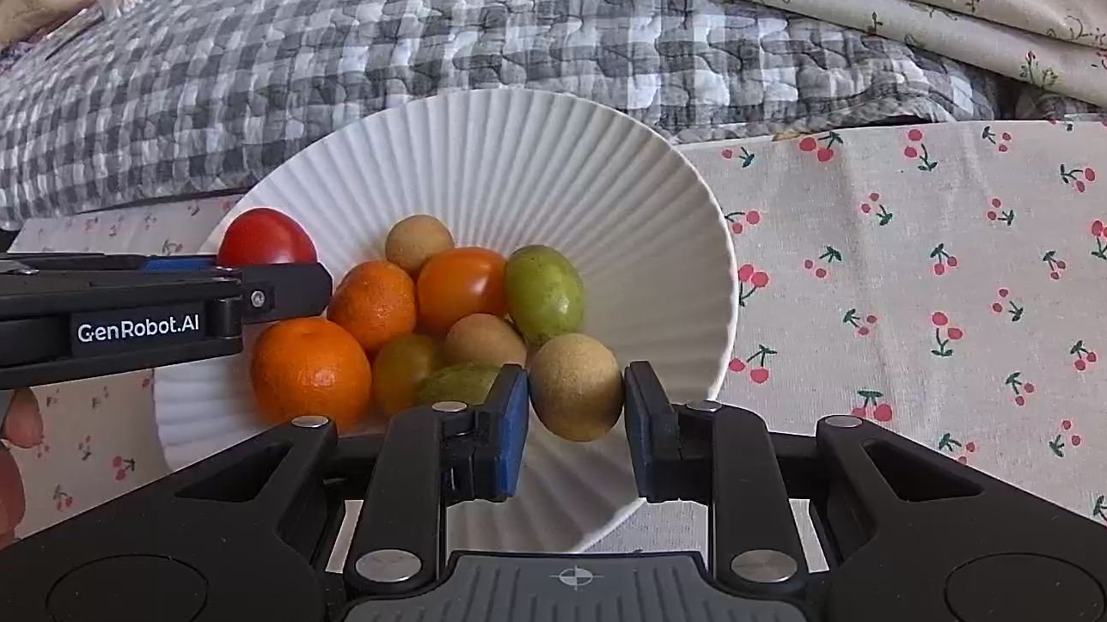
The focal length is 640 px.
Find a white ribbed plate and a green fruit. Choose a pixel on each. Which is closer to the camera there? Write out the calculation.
White ribbed plate: pixel (512, 167), depth ≈ 26.8 cm
Green fruit: pixel (545, 291), depth ≈ 21.0 cm
Comparison: 21.0 < 26.8
Closer: green fruit
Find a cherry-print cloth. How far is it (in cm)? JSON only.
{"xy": [1037, 299], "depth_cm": 19.6}
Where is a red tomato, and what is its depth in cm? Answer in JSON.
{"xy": [264, 233], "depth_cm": 21.0}
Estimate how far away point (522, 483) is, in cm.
17.5
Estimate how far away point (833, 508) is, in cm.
7.8
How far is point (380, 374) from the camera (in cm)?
20.5
